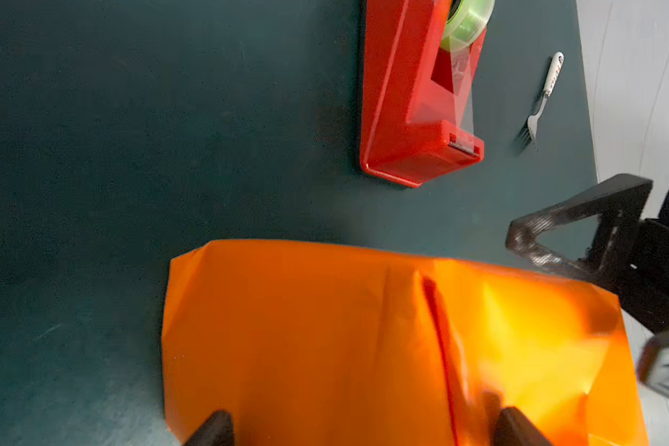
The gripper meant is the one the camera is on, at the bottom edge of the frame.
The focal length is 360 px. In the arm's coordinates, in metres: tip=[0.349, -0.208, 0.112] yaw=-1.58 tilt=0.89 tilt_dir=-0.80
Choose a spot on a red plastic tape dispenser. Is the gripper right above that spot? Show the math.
Red plastic tape dispenser: at (415, 73)
Spot straight below the gripper: (359, 439)
Error right in the image ≈ 0.096 m
Error up in the image ≈ 0.151 m
Image right, in the arm's axes = (cos(yaw), sin(yaw)) = (cos(-1.58), sin(-1.58)) = (-0.009, -1.000)
Image up, in the arm's axes = (-sin(yaw), cos(yaw)) = (1.000, -0.009)
Move = error right · image right + error up · image up = 0.096 · (-0.009, -1.000) + 0.151 · (1.000, -0.009) = (0.150, -0.097) m
New position = tip + move = (0.349, -0.208) + (0.150, -0.097) = (0.499, -0.305) m
Distance to move = √(0.150² + (-0.097)²) = 0.179 m
Lined up (within 0.02 m)? 0.179 ≥ 0.02, so no
